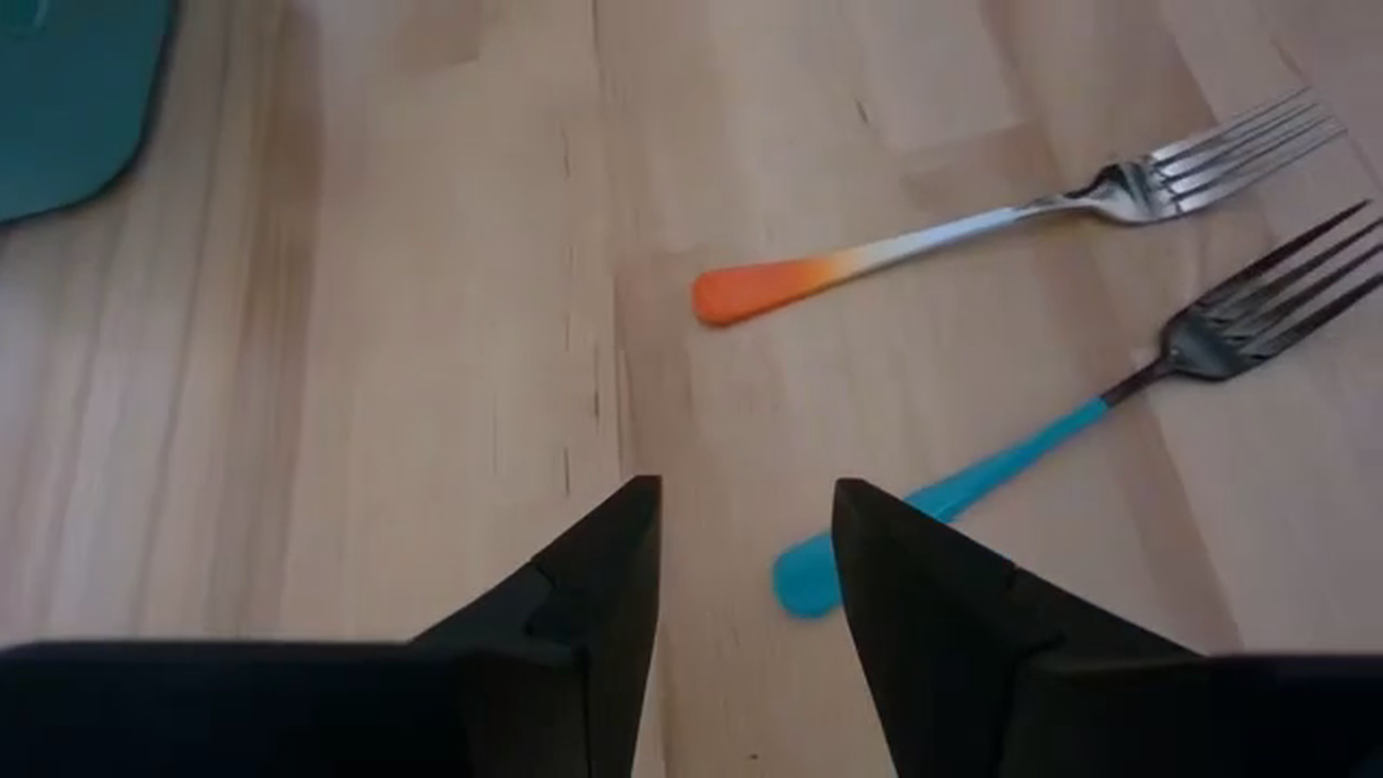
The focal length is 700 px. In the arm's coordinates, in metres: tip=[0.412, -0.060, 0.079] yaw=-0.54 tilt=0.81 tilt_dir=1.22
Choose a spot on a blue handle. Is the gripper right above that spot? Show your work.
Blue handle: at (804, 569)
Going straight down, the gripper lands at: (797, 598)
Gap right in the picture: about 0.003 m
Gap up in the picture: about 0.007 m
Picture right, in the arm's axes = (cos(yaw), sin(yaw)) = (cos(-0.54), sin(-0.54)) = (0.858, -0.514)
Picture up, in the arm's axes = (-sin(yaw), cos(yaw)) = (0.514, 0.858)
Move = gap right * picture right + gap up * picture up = 0.003 * (0.858, -0.514) + 0.007 * (0.514, 0.858) = (0.006, 0.004) m
Target = tip + move = (0.412, -0.060) + (0.006, 0.004) = (0.418, -0.056) m
Length of the move = sqrt(0.006^2 + 0.004^2) = 0.007 m
Lined up (within 0.02 m)? 0.007 < 0.02, so yes
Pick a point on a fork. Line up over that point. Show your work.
Fork: at (1155, 186)
Going straight down, the gripper lands at: (797, 598)
Gap right in the picture: about 0.110 m
Gap up in the picture: about 0.108 m
Picture right, in the arm's axes = (cos(yaw), sin(yaw)) = (cos(-0.54), sin(-0.54)) = (0.858, -0.514)
Picture up, in the arm's axes = (-sin(yaw), cos(yaw)) = (0.514, 0.858)
Move = gap right * picture right + gap up * picture up = 0.110 * (0.858, -0.514) + 0.108 * (0.514, 0.858) = (0.150, 0.036) m
Target = tip + move = (0.412, -0.060) + (0.150, 0.036) = (0.562, -0.024) m
Length of the move = sqrt(0.150^2 + 0.036^2) = 0.154 m
Lined up before the move (within 0.02 m)? 0.154 >= 0.02, so no
